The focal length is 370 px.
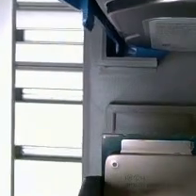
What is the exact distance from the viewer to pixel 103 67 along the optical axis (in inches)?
9.34

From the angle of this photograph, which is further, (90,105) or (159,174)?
(90,105)

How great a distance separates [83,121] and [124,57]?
59 millimetres

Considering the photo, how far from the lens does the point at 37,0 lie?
24.8 centimetres

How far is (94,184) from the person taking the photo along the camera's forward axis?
0.456 ft

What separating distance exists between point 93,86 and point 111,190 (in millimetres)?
106

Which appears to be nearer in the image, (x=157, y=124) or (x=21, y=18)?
(x=157, y=124)

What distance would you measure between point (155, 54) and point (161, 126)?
0.044 metres

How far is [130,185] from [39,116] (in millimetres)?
126

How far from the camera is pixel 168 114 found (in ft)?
0.732

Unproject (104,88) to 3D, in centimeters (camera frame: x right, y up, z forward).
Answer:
(0.4, 0.6, 23.8)

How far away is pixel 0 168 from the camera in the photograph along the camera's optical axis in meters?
0.261

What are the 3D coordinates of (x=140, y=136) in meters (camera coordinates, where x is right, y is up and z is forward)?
(0.017, -0.016, 0.149)

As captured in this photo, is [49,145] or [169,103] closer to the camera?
[169,103]

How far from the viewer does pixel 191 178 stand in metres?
0.138

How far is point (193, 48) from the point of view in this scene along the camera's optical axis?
20.1cm

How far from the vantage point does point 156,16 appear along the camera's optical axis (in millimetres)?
110

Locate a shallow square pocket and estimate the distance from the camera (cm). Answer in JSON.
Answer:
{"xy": [155, 117], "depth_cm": 22.5}
